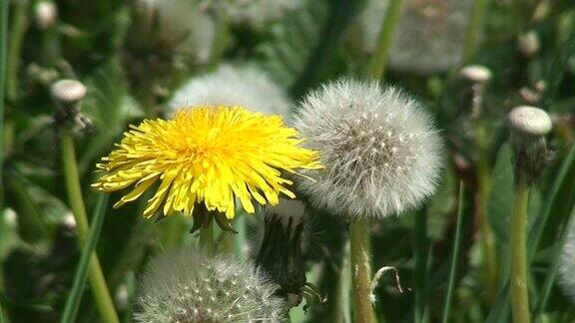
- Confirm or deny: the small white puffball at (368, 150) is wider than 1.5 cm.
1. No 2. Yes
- 2. Yes
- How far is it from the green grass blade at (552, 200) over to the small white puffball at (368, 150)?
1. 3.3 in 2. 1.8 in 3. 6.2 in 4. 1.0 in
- 2. 1.8 in
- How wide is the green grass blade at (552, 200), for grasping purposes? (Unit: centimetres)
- 0.4 cm.
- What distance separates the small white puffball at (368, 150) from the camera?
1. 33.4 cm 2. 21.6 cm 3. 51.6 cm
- 1. 33.4 cm
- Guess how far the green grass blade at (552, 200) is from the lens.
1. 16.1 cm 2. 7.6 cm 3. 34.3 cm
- 3. 34.3 cm
